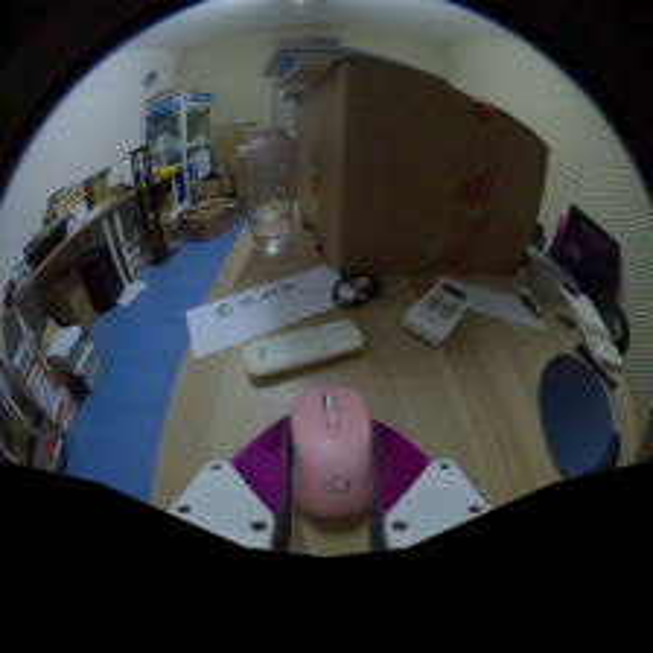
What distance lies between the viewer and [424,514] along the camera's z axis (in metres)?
0.063

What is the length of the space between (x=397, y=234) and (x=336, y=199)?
96mm

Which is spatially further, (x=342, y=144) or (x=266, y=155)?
(x=266, y=155)

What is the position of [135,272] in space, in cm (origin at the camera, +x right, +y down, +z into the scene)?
(-171.2, -47.7, 175.9)

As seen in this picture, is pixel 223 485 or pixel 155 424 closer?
pixel 223 485

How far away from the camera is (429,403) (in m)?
0.218

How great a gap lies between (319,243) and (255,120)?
11.080 feet

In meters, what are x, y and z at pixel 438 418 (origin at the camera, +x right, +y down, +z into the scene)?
(0.102, 0.085, 0.207)

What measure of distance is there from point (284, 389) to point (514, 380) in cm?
25.8

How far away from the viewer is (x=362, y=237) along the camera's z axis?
0.323m

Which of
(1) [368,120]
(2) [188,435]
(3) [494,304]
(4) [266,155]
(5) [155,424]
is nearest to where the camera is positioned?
(2) [188,435]

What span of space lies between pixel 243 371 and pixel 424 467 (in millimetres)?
195

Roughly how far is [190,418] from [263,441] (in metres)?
0.123

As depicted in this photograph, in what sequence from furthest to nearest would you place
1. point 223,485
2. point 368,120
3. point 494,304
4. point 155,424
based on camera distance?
point 155,424 > point 494,304 > point 368,120 > point 223,485

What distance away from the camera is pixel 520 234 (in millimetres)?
350

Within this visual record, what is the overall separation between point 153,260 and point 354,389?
246.3 centimetres

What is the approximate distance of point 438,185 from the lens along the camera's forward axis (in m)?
0.276

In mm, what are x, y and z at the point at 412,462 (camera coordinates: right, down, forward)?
(39, 63, 101)

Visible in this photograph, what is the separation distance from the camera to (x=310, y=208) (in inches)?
17.85

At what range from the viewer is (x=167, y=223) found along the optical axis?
2.104m

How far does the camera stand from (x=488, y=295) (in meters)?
0.353

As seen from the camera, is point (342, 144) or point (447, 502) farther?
point (342, 144)

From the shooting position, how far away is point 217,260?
73.39 inches
